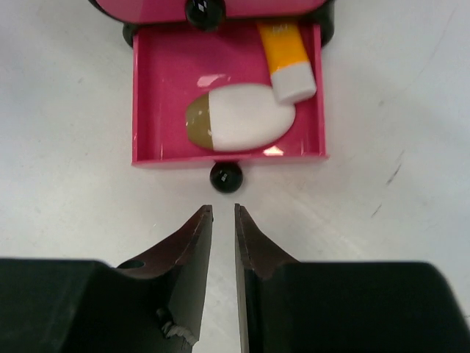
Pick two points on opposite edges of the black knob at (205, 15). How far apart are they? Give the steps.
True size ≈ 2.8 cm
Edge pixels: (186, 15), (225, 15)
Size in pixels = 225 − 186 = 39 px
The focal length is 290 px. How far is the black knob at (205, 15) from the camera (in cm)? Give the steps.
Distance from the camera = focal length × true size / size in pixels = 290 × 2.8 / 39 = 20.8 cm
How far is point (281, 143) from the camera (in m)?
0.266
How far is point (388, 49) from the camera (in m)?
0.269
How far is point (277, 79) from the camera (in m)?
0.246
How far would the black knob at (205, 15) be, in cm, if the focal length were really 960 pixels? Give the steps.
Distance from the camera = focal length × true size / size in pixels = 960 × 2.8 / 39 = 68.9 cm
